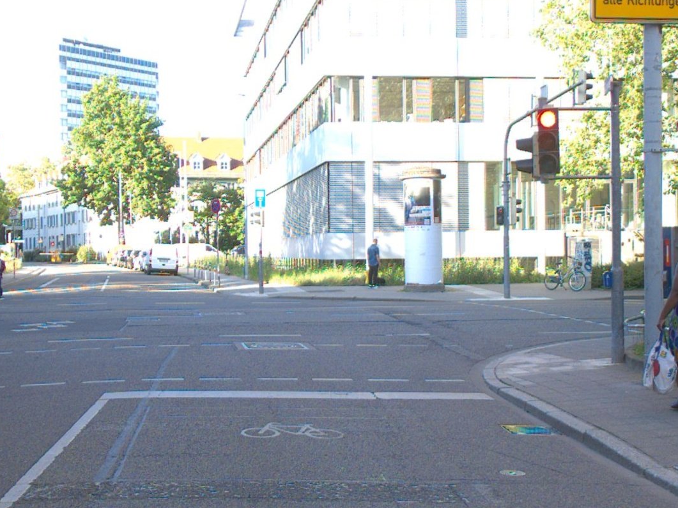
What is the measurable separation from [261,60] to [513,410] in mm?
70321

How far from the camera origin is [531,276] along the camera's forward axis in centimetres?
4150

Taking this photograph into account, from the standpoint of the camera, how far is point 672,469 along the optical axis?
24.8 feet

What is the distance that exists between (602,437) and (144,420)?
4081 mm

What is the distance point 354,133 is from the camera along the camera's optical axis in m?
47.2

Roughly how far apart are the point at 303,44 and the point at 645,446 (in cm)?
4806

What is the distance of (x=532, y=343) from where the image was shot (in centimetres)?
1726

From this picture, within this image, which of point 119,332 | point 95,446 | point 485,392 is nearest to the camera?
point 95,446

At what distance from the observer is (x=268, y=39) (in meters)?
74.2

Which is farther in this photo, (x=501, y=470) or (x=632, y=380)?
(x=632, y=380)

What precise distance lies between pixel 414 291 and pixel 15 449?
2803 centimetres

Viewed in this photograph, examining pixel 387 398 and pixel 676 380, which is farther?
pixel 387 398

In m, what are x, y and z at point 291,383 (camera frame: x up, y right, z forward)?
(-1.47, -0.57, 12.28)

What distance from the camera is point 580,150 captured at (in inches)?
1562

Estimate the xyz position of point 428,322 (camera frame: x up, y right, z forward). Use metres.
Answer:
(-1.36, 1.85, 21.42)

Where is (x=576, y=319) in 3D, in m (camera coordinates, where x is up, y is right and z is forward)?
(-1.32, 5.04, 22.19)

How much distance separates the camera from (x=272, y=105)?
7154 centimetres

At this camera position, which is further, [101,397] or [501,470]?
[101,397]

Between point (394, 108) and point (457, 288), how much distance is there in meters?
17.4

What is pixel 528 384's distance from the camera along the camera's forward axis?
12047mm

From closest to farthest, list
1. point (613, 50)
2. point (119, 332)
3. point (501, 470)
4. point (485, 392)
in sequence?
point (501, 470), point (485, 392), point (119, 332), point (613, 50)

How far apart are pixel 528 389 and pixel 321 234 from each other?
3744 centimetres

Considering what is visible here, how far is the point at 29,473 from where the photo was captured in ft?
23.9
